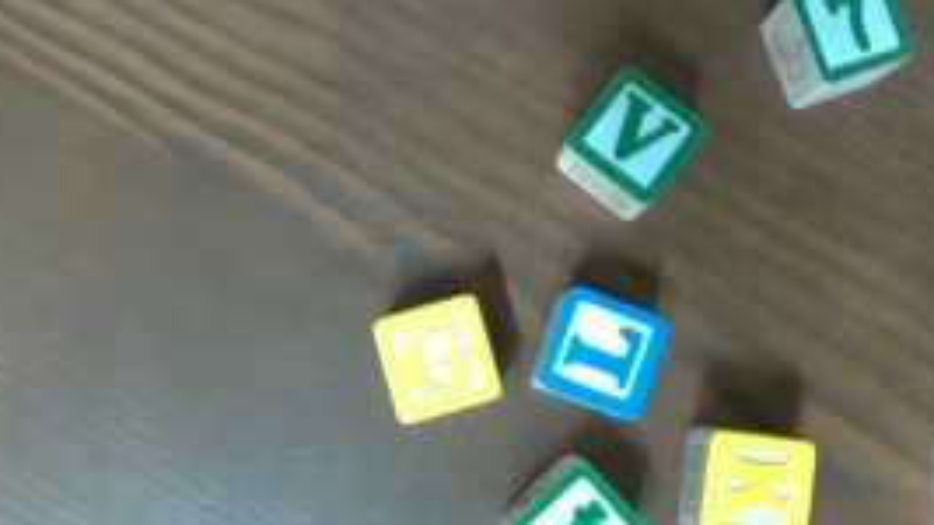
Q: The blue-faced cube at (610, 337) width? Roughly is fine.
A: 3 cm
Q: In this image, is the yellow cube at (432, 341) narrower than 5.7 cm?
A: Yep
Q: the depth at the yellow cube at (432, 341)? Roughly is fine.
A: 32 cm
Q: What distance separates the yellow cube at (432, 341) from the blue-faced cube at (610, 337)? Roughly is fine.
A: 5 cm
